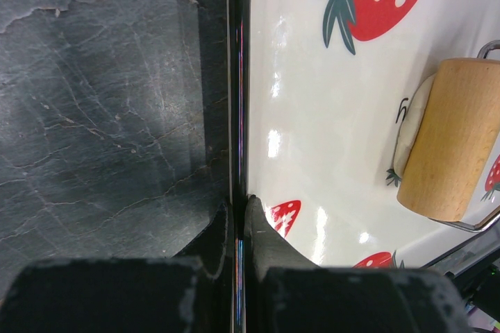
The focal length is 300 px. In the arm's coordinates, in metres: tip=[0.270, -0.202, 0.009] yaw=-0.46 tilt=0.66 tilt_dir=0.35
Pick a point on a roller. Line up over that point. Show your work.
Roller: at (451, 126)
Where the gripper would land: (235, 199)
Gap right in the image ~ 0.134 m
Gap up in the image ~ 0.027 m
Image right, in the arm's axes = (cos(yaw), sin(yaw)) = (cos(-0.46), sin(-0.46)) = (0.896, -0.444)
Image up, in the arm's axes = (-sin(yaw), cos(yaw)) = (0.444, 0.896)
Move = gap right * image right + gap up * image up = 0.134 * (0.896, -0.444) + 0.027 * (0.444, 0.896) = (0.132, -0.035) m
Target = tip + move = (0.270, -0.202) + (0.132, -0.035) = (0.402, -0.237) m
Length of the move = sqrt(0.132**2 + (-0.035)**2) = 0.137 m
Lined up already (within 0.02 m)? 0.137 >= 0.02, so no
